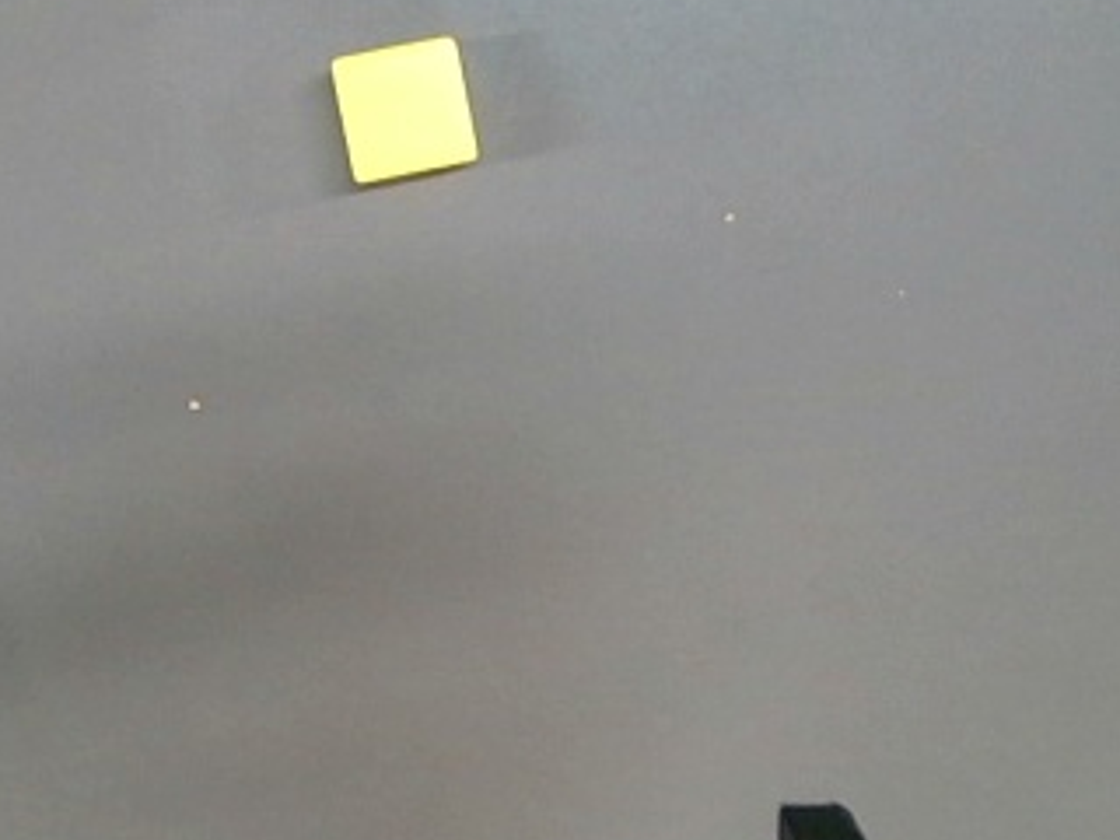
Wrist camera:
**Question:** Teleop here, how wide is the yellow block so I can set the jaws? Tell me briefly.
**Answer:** Close to 4.9 cm.

